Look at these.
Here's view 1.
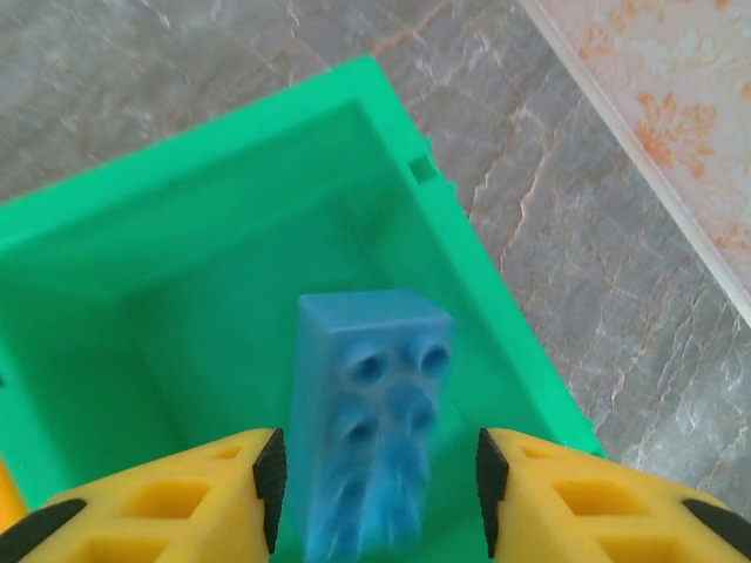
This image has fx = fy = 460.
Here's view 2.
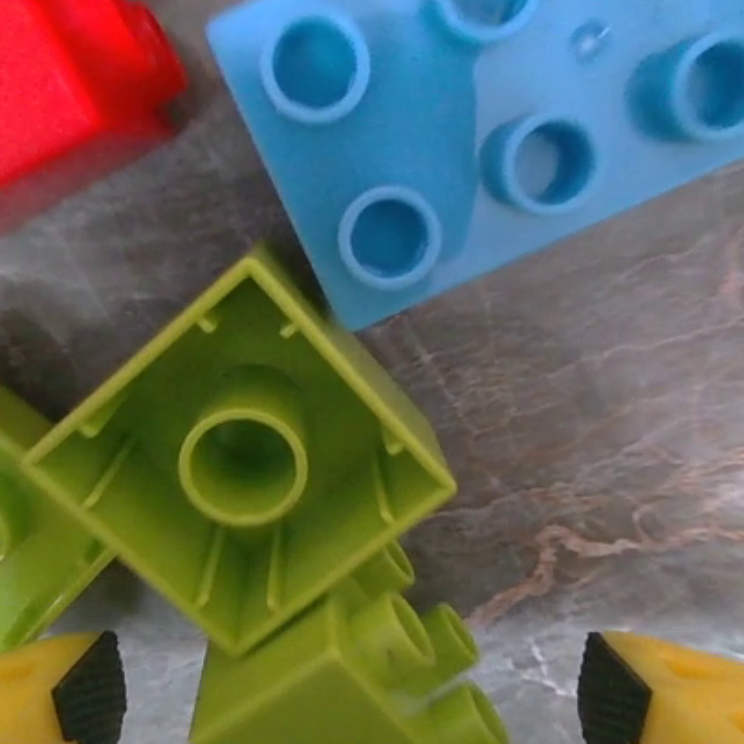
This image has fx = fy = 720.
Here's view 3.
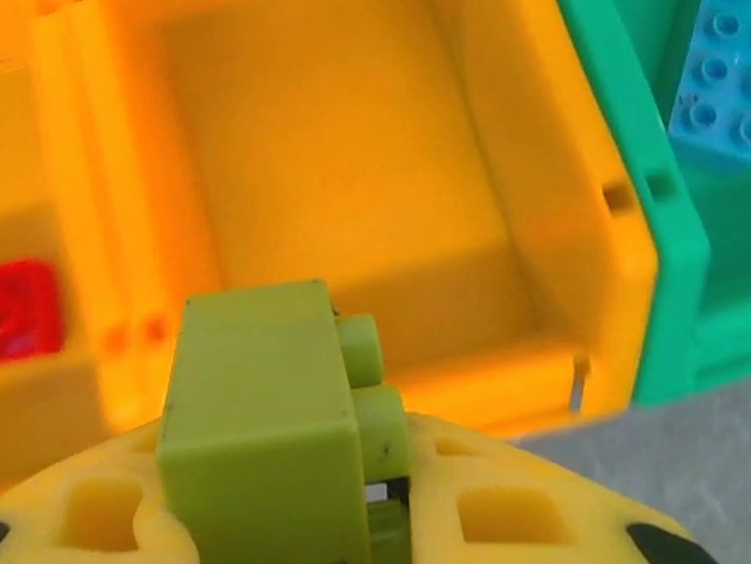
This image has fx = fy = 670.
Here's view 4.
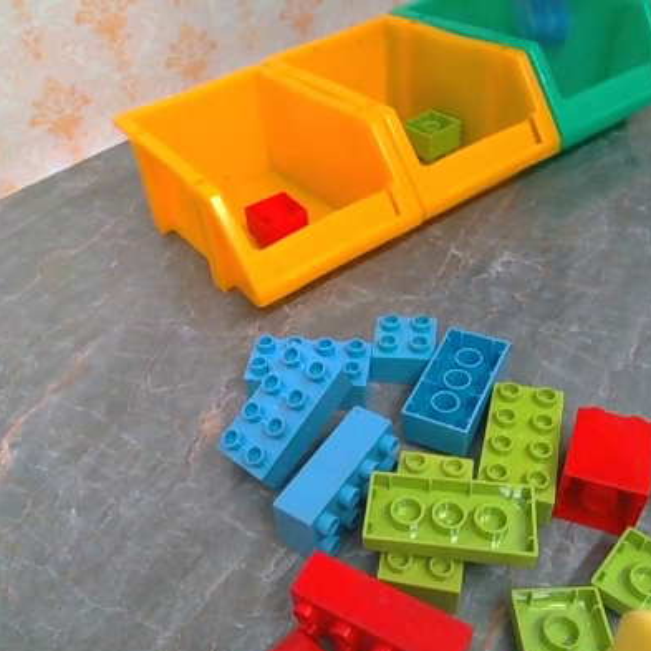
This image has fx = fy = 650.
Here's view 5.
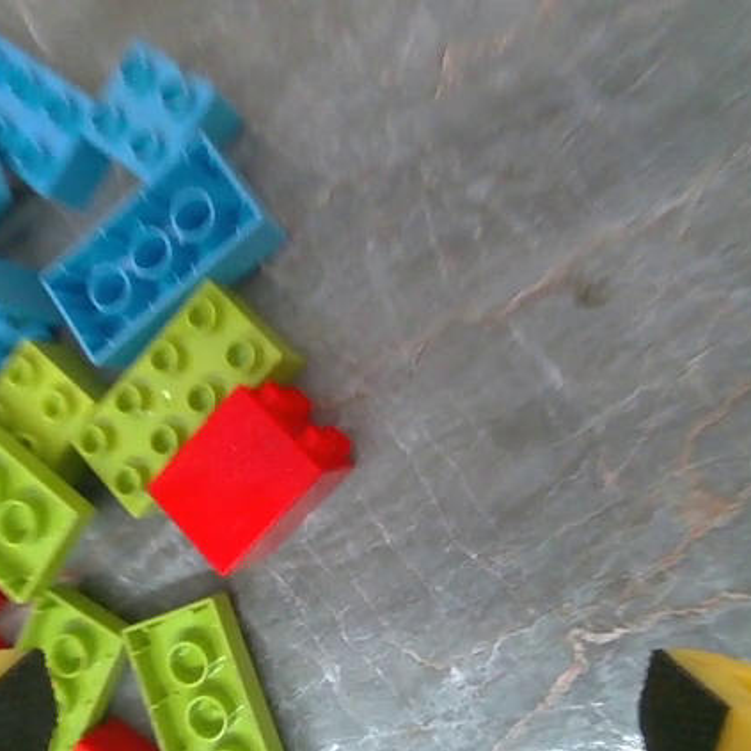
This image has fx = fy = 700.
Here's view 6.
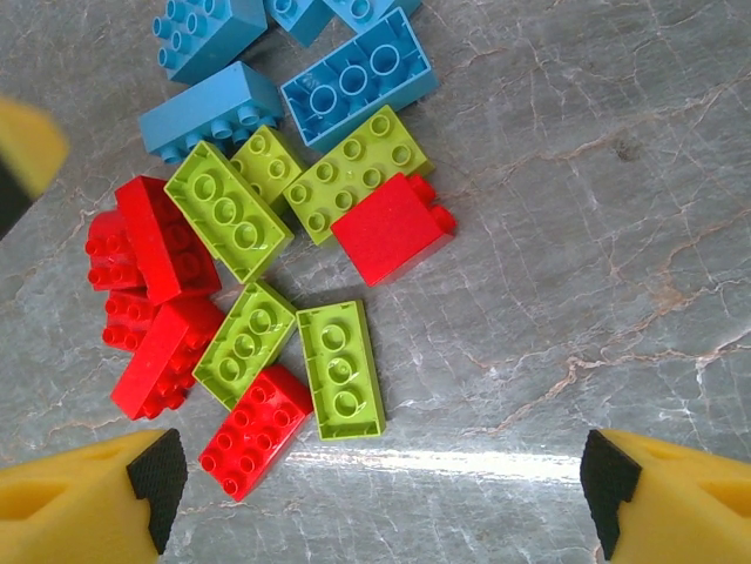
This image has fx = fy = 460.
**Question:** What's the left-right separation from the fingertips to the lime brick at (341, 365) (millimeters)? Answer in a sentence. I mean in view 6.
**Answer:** For the fingers to line up with the lime brick at (341, 365), the hand should shift 20 millimeters to the left.

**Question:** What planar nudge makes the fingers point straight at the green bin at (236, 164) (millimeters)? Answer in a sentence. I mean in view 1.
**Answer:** In its own frame, the gripper should go toward the green bin at (236, 164) by 38 millimeters to the left and 46 millimeters up.

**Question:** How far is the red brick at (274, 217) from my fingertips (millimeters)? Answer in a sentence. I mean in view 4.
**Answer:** The distance separating the red brick at (274, 217) from the fingertips is 365 millimeters.

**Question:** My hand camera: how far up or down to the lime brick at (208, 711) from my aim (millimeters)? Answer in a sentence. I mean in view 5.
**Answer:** In end-effector coordinates, the vertical delta from the gripper's pointing axis to the lime brick at (208, 711) is 92 millimeters down.

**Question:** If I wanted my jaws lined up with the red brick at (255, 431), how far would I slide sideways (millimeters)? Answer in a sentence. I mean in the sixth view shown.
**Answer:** The TCP must translate sideways to align with the red brick at (255, 431), by 62 millimeters to the left.

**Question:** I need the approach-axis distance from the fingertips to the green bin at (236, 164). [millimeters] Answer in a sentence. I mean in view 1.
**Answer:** The gripper's remaining advance to be level with the green bin at (236, 164) is 53 millimeters.

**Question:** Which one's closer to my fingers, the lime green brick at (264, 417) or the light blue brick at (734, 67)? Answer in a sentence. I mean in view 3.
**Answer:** Of the lime green brick at (264, 417) and the light blue brick at (734, 67), the one closer to the gripper's fingertips is the lime green brick.

